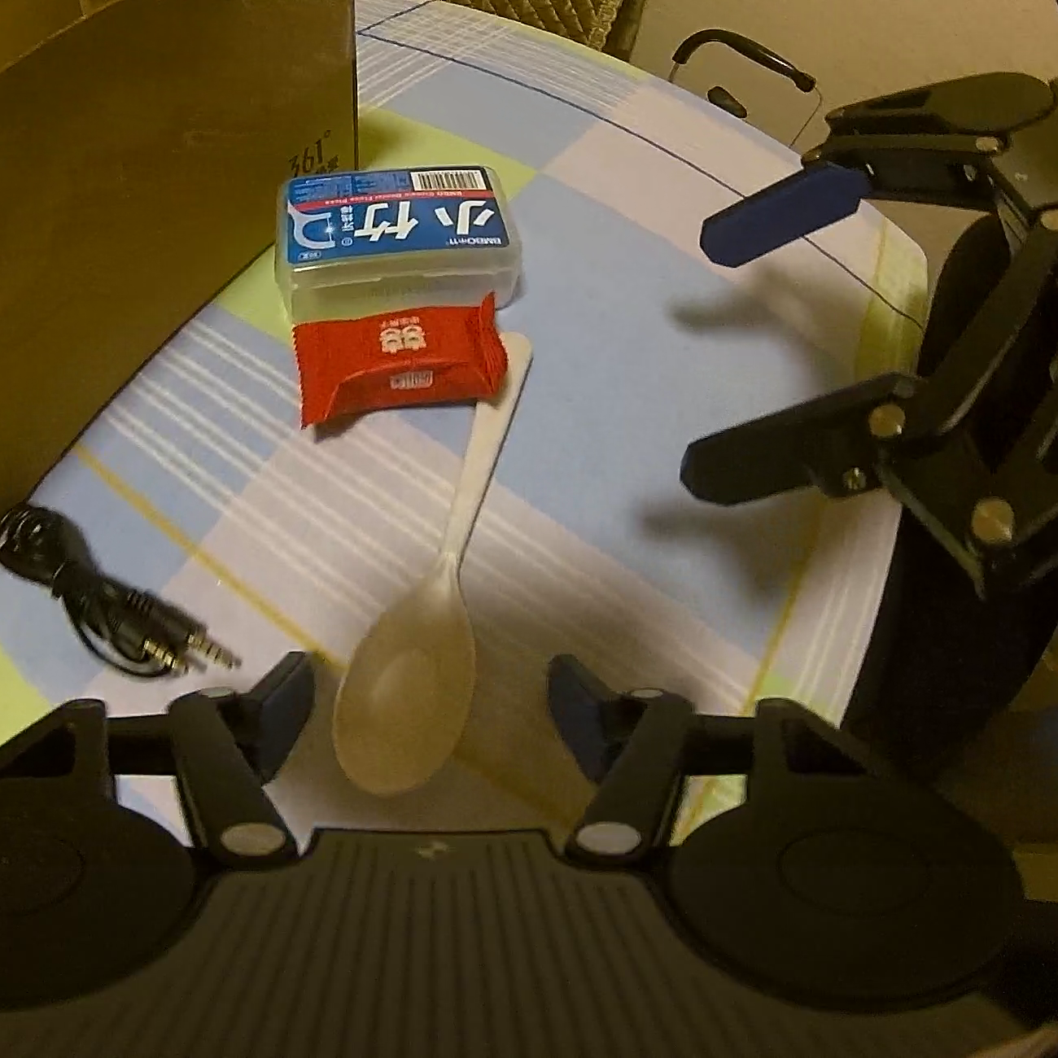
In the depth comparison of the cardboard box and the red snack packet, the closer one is the cardboard box.
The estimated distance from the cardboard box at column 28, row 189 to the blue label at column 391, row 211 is 4.5 inches.
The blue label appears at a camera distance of 7.0 inches.
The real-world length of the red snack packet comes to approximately 2.5 inches.
